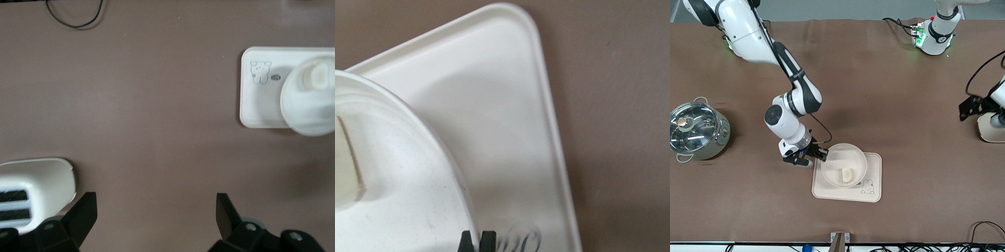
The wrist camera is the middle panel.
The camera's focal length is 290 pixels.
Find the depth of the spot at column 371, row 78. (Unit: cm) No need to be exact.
26 cm
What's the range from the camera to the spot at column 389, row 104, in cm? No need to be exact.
17 cm
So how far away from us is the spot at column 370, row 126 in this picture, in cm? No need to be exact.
19 cm
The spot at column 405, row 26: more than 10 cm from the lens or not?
yes
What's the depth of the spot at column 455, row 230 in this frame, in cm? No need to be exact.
17 cm
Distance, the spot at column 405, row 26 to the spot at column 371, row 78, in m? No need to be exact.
0.06 m
